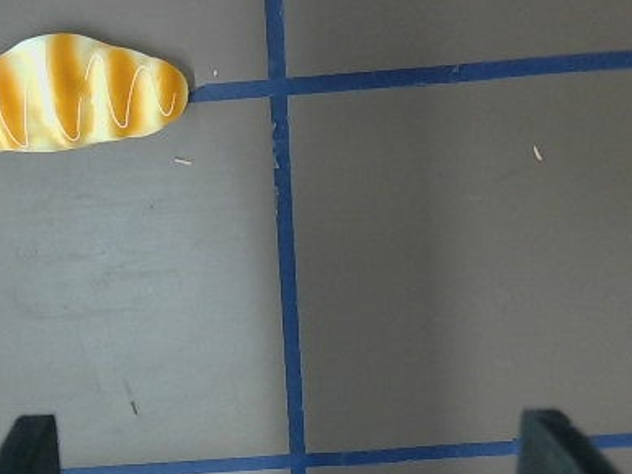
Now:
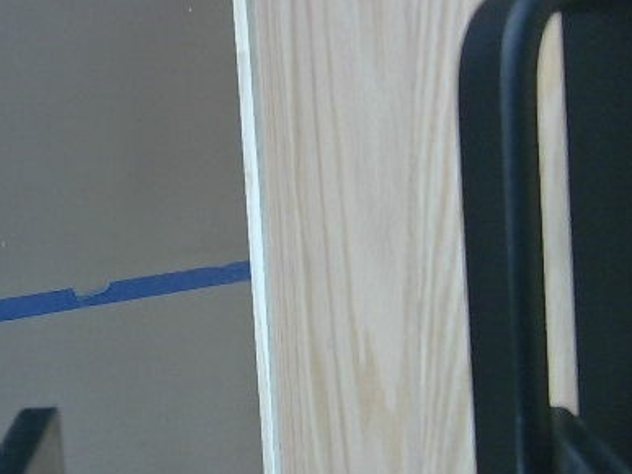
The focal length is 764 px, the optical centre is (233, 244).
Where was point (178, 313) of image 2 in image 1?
out of view
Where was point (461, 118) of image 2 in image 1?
out of view
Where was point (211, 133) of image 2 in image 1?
out of view
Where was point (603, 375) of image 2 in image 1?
out of view
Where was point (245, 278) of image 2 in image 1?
out of view
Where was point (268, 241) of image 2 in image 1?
out of view
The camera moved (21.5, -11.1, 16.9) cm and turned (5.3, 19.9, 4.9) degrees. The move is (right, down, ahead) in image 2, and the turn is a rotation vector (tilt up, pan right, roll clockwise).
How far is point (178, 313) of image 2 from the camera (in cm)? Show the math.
Same point in image 1: out of view, so can't triangulate
Estimated depth ~ 35.7 cm
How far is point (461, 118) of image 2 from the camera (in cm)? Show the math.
Same point in image 1: out of view, so can't triangulate
Estimated depth ~ 14.0 cm
